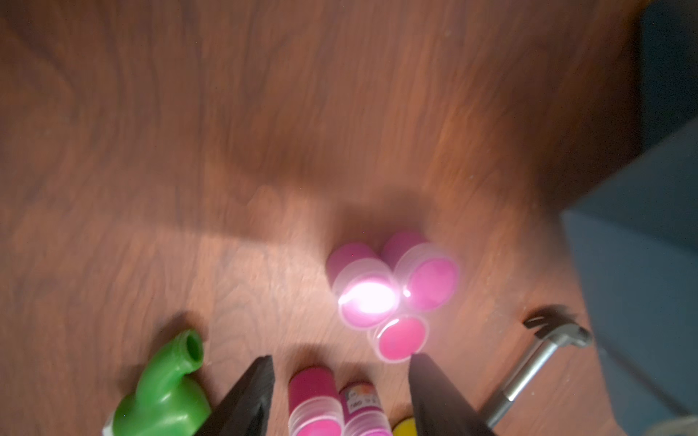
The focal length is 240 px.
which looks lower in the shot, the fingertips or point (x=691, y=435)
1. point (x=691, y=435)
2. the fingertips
1
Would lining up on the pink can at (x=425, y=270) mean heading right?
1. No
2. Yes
2
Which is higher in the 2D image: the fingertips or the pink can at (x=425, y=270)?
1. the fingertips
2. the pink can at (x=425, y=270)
2
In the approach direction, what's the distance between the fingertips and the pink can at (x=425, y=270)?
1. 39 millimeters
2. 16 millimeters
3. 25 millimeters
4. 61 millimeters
1
